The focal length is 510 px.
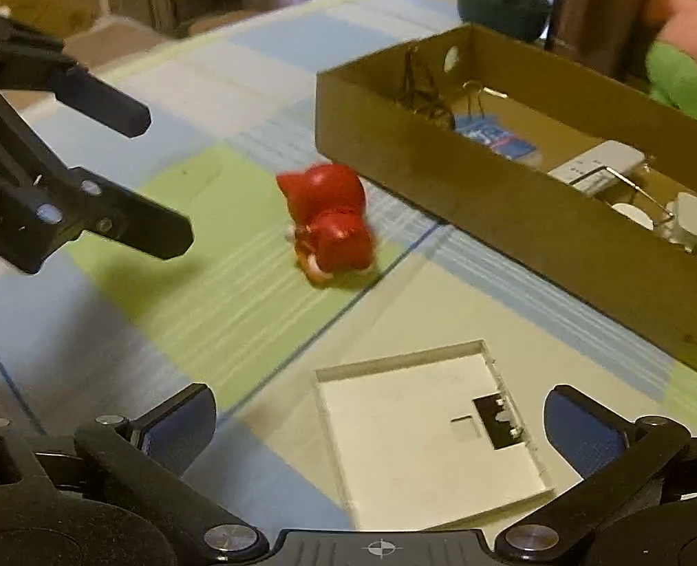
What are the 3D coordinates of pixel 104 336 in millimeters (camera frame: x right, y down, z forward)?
(-128, 29, 249)

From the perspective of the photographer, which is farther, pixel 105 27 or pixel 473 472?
pixel 105 27

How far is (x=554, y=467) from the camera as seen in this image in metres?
0.210

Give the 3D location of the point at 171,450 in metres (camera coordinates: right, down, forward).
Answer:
(-0.038, 0.036, 0.103)

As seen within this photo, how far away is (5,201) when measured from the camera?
0.345 feet

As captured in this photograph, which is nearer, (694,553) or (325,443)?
(694,553)

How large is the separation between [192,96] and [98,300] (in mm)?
239

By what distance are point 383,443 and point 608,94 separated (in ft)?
1.184

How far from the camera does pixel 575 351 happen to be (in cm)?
25.7

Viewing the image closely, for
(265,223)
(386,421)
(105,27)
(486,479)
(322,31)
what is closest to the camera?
(486,479)

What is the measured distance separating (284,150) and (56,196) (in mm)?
257

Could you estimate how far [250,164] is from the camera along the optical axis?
360 millimetres

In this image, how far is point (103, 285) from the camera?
27.2 cm

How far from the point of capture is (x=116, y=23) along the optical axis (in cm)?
135.8

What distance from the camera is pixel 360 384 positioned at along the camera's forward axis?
0.240 m

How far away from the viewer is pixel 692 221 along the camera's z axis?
0.298 m

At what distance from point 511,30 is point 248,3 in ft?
6.183

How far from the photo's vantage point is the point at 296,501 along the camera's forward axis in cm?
19.8

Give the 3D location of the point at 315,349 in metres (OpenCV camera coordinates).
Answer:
(-0.016, 0.033, 0.255)

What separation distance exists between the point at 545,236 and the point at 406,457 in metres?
0.147

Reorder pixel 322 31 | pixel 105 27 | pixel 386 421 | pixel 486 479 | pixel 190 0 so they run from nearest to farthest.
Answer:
pixel 486 479 → pixel 386 421 → pixel 322 31 → pixel 105 27 → pixel 190 0

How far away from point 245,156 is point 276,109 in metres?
0.076

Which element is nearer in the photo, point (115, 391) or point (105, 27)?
point (115, 391)
